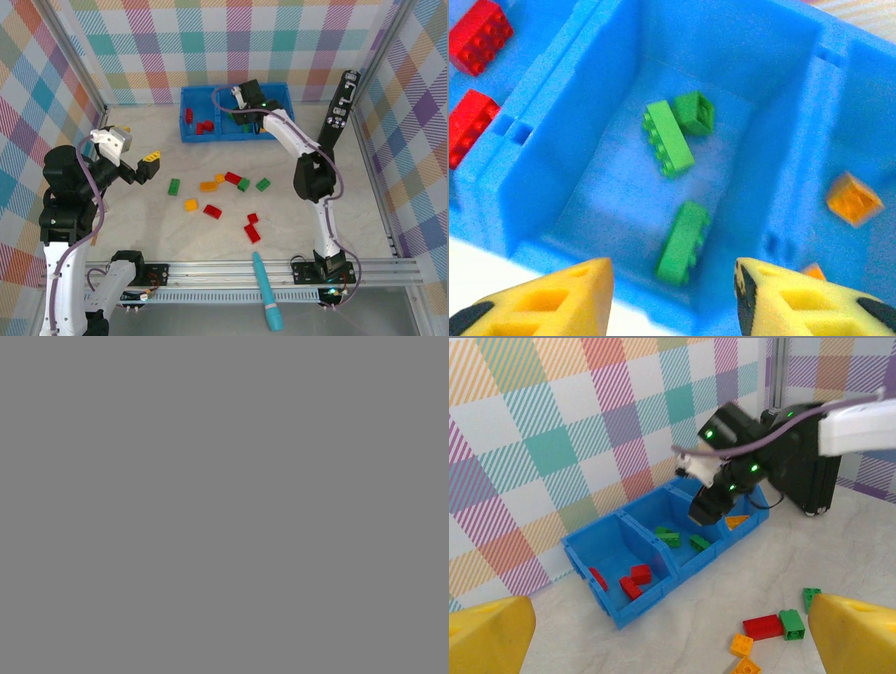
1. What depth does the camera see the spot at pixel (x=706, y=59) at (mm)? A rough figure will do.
256
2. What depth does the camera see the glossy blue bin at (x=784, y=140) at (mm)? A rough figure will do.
171
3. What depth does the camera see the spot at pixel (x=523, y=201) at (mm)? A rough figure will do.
161
